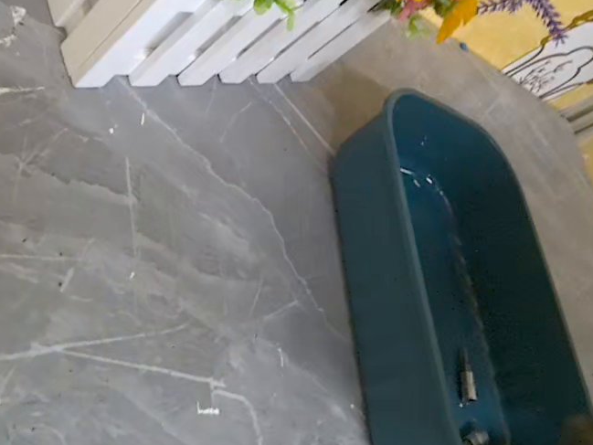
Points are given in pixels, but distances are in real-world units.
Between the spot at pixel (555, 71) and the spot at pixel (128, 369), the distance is 73.9 cm.
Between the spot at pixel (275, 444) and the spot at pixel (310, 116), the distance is 21.1 cm.
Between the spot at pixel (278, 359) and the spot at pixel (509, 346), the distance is 20.6 cm.
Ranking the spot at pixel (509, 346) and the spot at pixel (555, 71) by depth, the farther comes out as the spot at pixel (555, 71).
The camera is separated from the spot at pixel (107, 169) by 31.0 cm.
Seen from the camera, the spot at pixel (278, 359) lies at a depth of 35.2 cm.
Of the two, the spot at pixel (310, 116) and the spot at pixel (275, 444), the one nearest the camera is the spot at pixel (275, 444).
